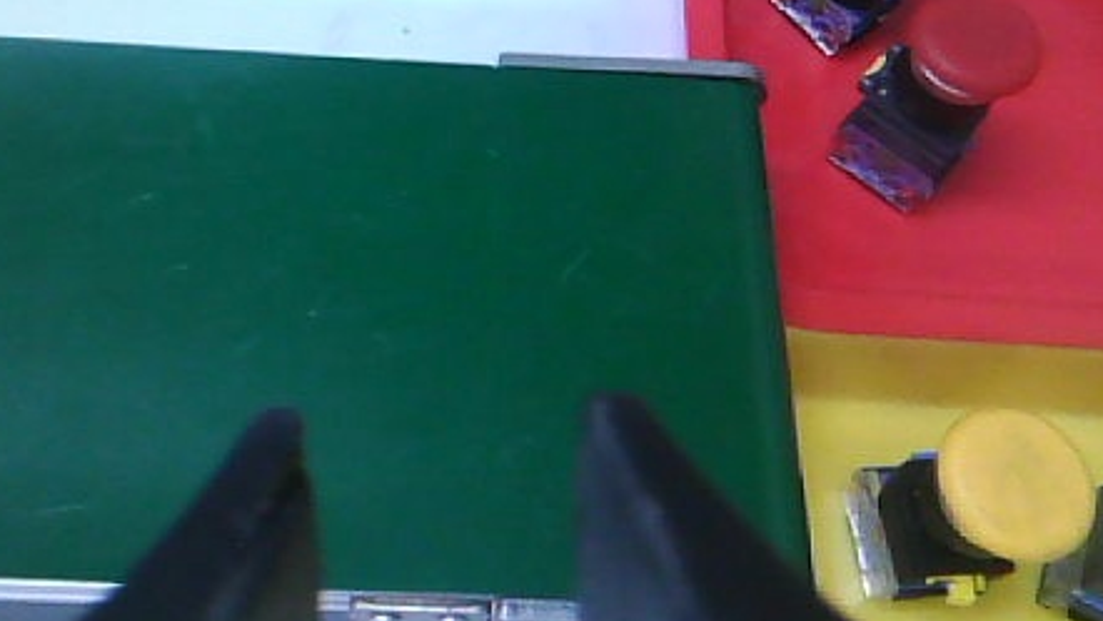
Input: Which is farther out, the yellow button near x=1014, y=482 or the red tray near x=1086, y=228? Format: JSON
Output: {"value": "red tray"}
